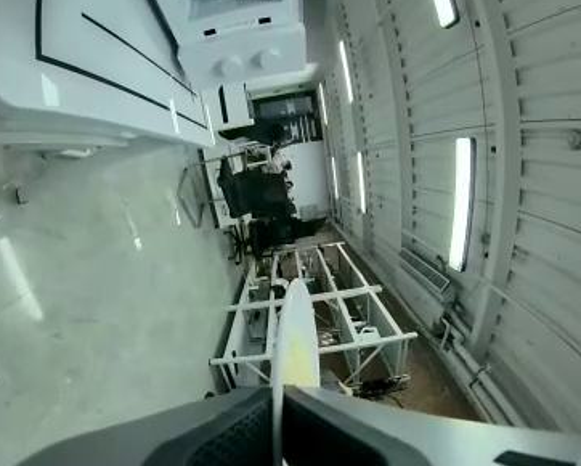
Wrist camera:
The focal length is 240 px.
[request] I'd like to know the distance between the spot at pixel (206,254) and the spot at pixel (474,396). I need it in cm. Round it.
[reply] About 301 centimeters.
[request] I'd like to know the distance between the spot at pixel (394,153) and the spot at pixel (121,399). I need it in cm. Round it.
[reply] About 438 centimeters.
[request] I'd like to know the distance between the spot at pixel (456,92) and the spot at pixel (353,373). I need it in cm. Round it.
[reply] About 304 centimeters.
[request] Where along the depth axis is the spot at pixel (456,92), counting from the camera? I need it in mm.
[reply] About 2165 millimeters.
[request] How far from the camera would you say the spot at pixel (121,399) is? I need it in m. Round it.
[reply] About 0.84 meters.
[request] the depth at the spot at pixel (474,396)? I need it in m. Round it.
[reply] About 1.65 meters.
